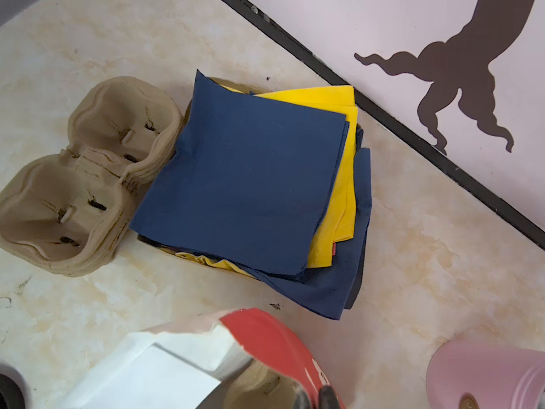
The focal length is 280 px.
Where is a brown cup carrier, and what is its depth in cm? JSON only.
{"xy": [62, 212], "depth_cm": 31.9}
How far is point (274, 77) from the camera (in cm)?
42.6
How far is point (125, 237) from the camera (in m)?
0.35
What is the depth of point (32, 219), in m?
0.30
